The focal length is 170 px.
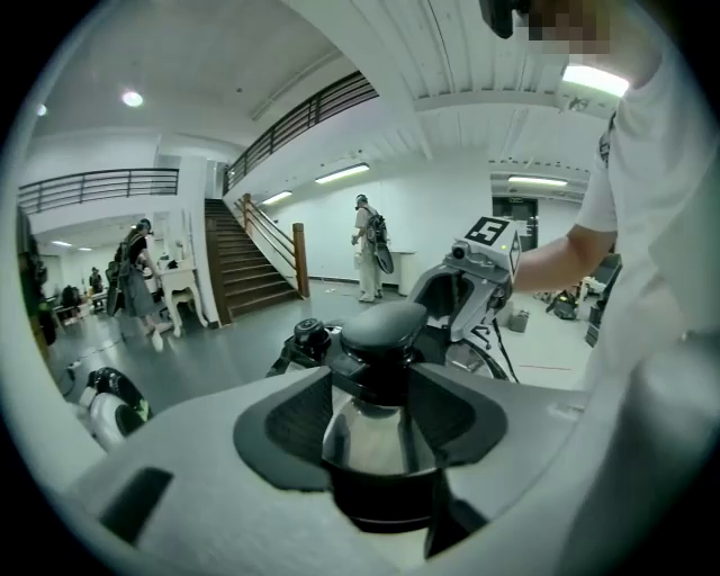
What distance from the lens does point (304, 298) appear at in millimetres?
2888

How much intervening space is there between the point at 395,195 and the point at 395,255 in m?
1.17

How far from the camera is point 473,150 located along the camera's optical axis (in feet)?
6.85

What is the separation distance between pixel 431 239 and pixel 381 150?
1.82 meters

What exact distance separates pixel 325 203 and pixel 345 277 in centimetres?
185.8

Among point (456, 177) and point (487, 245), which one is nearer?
point (487, 245)

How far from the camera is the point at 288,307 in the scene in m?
2.46

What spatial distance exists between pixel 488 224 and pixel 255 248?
13.478ft

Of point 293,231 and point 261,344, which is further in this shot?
point 293,231

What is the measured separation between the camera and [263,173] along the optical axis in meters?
3.01

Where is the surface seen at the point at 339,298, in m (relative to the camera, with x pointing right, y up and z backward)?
(-0.432, -0.233, -2.888)

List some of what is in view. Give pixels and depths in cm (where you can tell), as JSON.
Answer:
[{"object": "knob", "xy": [383, 327]}, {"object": "staircase", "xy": [241, 270], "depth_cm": 262.8}]

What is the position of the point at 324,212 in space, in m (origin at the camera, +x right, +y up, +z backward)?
(-0.958, 1.766, -3.847)

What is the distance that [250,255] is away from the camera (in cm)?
305.7

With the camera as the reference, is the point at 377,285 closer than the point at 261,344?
No

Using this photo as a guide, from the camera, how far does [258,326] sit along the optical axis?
6.038ft

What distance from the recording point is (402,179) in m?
2.81

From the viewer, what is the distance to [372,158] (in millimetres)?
2821
